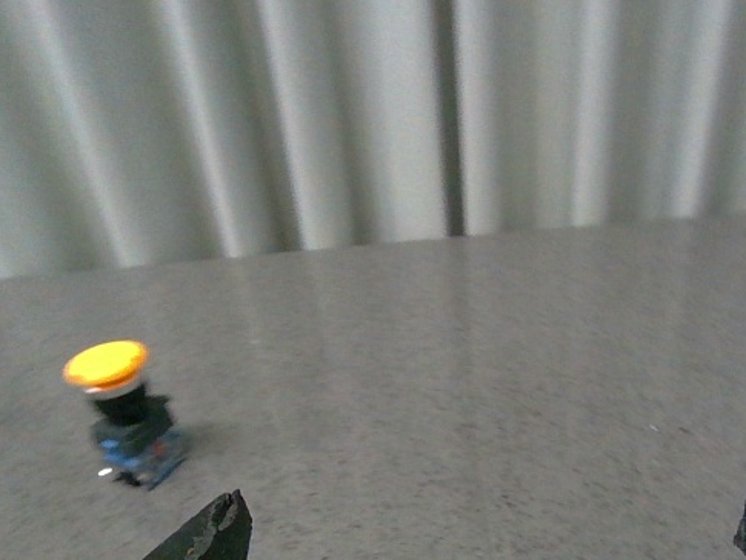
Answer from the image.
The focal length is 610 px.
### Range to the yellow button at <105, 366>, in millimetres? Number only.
306

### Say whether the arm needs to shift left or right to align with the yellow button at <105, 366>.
left

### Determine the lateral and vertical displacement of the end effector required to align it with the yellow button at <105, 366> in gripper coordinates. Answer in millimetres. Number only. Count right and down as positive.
[-171, 82]

